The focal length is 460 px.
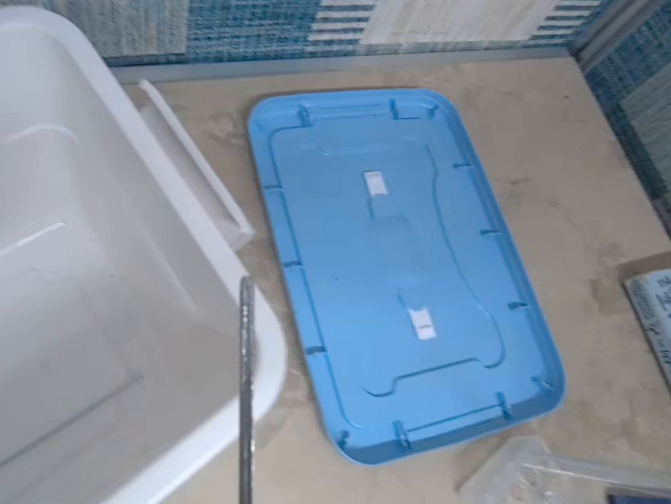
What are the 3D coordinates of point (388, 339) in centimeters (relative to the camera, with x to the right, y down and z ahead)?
(4.4, 7.4, 42.3)

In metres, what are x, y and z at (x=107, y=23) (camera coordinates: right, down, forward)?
(-0.218, -0.203, 0.419)

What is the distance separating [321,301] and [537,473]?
0.772 feet

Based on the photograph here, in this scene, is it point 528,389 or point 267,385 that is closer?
point 267,385

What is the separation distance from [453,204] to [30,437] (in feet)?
1.432

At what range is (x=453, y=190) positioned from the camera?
0.519 m

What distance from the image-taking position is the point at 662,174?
69.0cm

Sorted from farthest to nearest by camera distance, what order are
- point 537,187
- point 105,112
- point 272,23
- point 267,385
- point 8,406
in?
point 537,187 → point 272,23 → point 8,406 → point 105,112 → point 267,385

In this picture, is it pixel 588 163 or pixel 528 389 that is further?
pixel 588 163

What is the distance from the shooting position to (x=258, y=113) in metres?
0.457

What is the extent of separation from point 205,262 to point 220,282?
0.013 metres

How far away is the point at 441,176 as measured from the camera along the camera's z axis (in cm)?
52.1

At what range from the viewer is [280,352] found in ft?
0.677

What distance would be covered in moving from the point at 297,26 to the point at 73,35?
1.055 ft

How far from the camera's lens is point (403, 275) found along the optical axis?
455 mm

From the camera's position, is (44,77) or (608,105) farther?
(608,105)

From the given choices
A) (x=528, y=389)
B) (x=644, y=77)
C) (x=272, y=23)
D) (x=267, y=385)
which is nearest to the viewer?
(x=267, y=385)

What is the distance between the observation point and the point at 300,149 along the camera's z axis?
467mm

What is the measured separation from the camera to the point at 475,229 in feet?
1.673

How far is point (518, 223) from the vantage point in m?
0.546

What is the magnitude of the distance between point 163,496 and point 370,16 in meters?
0.517

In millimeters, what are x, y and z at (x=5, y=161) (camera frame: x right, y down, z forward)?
(-213, -56, 267)

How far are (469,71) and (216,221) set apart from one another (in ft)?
1.583
